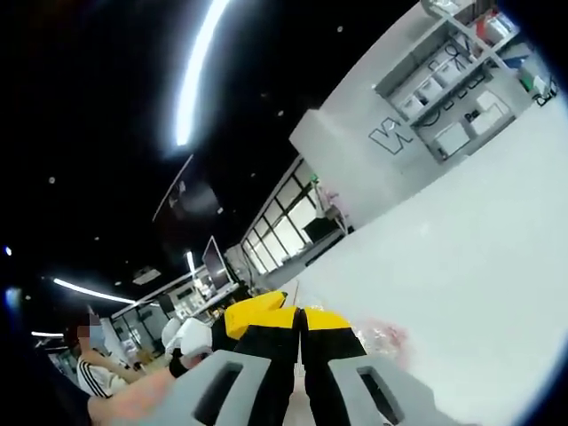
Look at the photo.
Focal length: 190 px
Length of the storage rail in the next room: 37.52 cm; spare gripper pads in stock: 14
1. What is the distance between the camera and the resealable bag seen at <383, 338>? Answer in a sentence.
The distance between the camera and the resealable bag seen at <383, 338> comes out to 0.15m.
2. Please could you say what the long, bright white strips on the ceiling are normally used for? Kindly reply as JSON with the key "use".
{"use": "lighting the room"}
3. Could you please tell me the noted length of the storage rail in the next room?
37.52 cm
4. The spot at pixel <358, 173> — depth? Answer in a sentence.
Along the camera's viewing axis, the spot at pixel <358, 173> is 2.59m out.
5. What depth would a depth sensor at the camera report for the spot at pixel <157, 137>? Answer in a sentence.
Along the camera's viewing axis, the spot at pixel <157, 137> is 1.70m out.
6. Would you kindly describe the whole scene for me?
A gripper with yellow, black and grey parts reaches over a broad white surface, with a crinkled, see-through item near its tips. The room behind is tilted in view, with a dark ceiling, bright strips overhead, windows and a wall shelf holding various items. A person in a white top with dark stripes is at the left.
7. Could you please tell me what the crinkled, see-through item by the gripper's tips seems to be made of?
Thin clear plastic
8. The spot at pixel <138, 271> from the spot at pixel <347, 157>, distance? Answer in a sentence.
In the real scene, the spot at pixel <138, 271> and the spot at pixel <347, 157> are separated by 5.67m, point to point.
